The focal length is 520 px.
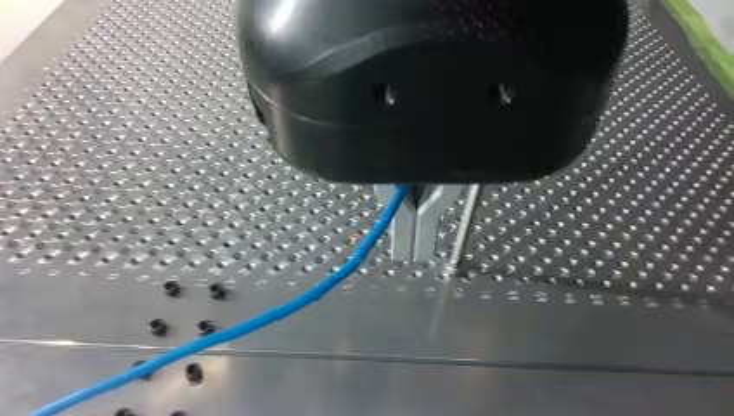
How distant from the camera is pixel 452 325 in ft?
1.163

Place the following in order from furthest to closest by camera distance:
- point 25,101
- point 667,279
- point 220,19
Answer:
point 220,19
point 25,101
point 667,279

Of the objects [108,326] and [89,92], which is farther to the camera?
[89,92]

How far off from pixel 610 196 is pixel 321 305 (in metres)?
0.273

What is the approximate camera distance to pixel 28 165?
438mm

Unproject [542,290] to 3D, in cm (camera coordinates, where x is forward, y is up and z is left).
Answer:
(38.0, -4.8, -12.3)

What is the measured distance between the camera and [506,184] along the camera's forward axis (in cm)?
46.0

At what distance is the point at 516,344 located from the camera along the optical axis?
0.347m

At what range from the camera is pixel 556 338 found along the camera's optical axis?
0.352 meters

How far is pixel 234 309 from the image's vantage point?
35.2cm

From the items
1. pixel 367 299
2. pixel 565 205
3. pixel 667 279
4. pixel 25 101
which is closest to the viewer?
pixel 367 299

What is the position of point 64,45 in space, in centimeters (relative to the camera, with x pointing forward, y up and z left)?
(57.9, 19.6, 33.8)

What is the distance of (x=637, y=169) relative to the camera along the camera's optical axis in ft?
1.604

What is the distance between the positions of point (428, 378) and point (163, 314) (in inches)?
6.93

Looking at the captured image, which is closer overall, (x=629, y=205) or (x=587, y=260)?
(x=587, y=260)

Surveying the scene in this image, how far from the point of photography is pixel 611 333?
35.8cm

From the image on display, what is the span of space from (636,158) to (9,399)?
0.524m

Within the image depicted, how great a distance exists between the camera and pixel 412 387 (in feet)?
1.051

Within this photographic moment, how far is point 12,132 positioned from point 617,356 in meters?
0.522

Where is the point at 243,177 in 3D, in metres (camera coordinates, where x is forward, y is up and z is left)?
(0.446, 0.040, 0.110)

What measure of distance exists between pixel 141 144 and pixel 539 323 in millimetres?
363

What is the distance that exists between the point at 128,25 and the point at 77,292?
39.8cm

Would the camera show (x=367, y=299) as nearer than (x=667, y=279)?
Yes
